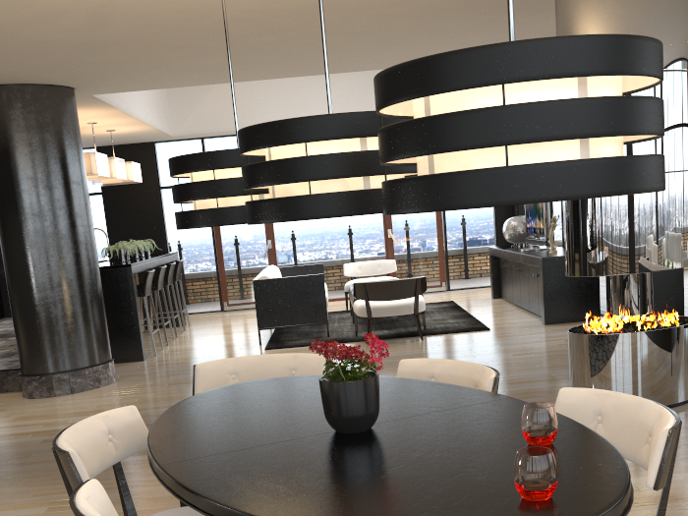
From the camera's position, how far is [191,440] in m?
2.66

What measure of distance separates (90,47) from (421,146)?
18.0 feet

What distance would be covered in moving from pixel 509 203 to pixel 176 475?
50.8 inches

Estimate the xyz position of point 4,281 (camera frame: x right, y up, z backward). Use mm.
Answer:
(-5410, -380, -13893)

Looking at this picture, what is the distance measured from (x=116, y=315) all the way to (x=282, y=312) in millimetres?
1836

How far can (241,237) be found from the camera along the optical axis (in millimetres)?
13979

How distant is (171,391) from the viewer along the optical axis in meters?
7.57

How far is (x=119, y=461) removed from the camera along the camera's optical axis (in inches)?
119

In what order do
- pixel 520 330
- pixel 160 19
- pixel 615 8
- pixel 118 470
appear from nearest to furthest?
pixel 118 470 < pixel 615 8 < pixel 160 19 < pixel 520 330

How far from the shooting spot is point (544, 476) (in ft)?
6.02

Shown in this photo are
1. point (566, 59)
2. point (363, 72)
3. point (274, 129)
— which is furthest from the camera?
point (363, 72)

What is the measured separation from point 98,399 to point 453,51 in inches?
261

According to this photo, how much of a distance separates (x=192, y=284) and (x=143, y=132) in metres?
2.76

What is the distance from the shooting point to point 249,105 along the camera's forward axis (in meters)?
13.3

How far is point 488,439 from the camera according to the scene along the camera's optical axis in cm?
238

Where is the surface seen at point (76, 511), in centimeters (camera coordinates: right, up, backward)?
(-63, -59, -197)

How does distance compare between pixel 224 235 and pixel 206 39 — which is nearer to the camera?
pixel 206 39

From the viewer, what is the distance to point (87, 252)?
8.11 metres

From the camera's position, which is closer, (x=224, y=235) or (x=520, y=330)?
(x=520, y=330)

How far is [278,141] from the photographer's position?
2.32 metres

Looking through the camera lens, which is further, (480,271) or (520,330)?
(480,271)

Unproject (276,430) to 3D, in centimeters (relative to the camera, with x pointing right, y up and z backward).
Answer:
(-21, -54, -270)

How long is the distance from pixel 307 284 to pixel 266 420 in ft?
23.1
